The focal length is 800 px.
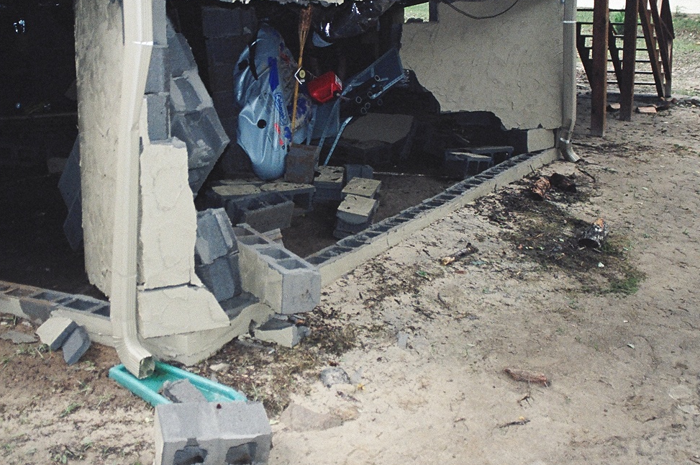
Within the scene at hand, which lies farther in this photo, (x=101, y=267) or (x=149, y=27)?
(x=101, y=267)

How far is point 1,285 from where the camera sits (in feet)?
17.9

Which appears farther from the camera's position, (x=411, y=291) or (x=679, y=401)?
(x=411, y=291)

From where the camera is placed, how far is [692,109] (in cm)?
1353

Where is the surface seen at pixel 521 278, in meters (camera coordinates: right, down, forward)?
(1.38, 0.36, 6.50)

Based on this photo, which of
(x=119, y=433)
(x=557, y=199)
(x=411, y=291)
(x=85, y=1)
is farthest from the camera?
(x=557, y=199)

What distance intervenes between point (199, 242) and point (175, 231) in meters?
0.23

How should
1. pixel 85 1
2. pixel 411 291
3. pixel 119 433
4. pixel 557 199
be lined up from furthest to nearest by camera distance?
pixel 557 199
pixel 411 291
pixel 85 1
pixel 119 433

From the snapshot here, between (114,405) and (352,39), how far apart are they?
7.17 m

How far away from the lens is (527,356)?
518 centimetres

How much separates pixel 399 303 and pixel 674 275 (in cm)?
248

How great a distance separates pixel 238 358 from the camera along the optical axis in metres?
4.88

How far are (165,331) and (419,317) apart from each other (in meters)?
1.82

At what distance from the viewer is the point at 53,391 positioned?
441 centimetres

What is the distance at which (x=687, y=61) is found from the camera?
19.2 meters

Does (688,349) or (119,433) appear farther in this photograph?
(688,349)

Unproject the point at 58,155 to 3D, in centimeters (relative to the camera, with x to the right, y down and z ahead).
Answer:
(-326, -86, 887)

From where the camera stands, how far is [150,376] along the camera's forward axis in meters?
4.56

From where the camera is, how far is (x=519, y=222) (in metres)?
7.75

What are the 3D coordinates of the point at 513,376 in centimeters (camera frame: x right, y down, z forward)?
(98, 86, 489)

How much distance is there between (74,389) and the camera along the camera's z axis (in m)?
4.45

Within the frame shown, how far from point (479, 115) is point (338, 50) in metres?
2.02

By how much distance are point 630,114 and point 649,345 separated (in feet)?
26.8
